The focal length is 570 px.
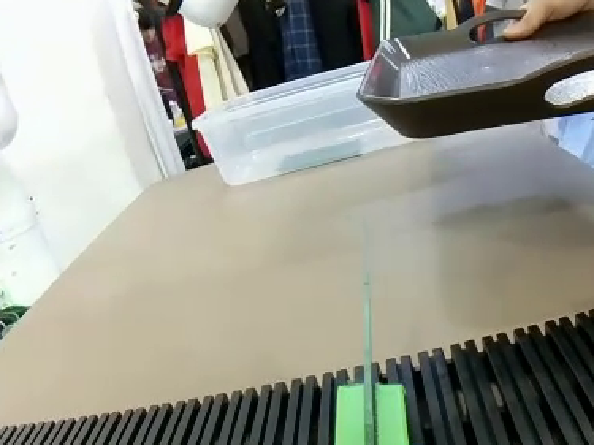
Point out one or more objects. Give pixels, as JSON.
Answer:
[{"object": "board", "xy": [365, 327]}]

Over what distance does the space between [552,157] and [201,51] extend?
1.55 m

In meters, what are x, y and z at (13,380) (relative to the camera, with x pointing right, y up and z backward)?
(-0.231, -0.122, -0.408)

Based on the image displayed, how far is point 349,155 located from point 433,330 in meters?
0.48

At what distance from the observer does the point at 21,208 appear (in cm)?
90.0

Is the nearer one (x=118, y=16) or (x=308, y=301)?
(x=308, y=301)

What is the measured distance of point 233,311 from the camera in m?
0.41

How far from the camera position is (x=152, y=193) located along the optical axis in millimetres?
927

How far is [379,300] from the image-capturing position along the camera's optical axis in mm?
364

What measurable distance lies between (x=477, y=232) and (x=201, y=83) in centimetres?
171.5

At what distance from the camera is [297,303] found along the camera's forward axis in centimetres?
39.4

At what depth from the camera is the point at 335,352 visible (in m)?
0.32

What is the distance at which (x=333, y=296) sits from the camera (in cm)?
38.7

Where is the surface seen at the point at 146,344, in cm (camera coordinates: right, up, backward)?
(-11.1, -8.7, -40.1)

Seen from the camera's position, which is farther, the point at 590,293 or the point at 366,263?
the point at 366,263

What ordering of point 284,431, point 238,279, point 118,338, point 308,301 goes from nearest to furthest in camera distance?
1. point 284,431
2. point 308,301
3. point 118,338
4. point 238,279

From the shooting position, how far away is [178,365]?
1.180 feet

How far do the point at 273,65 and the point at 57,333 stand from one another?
1586mm
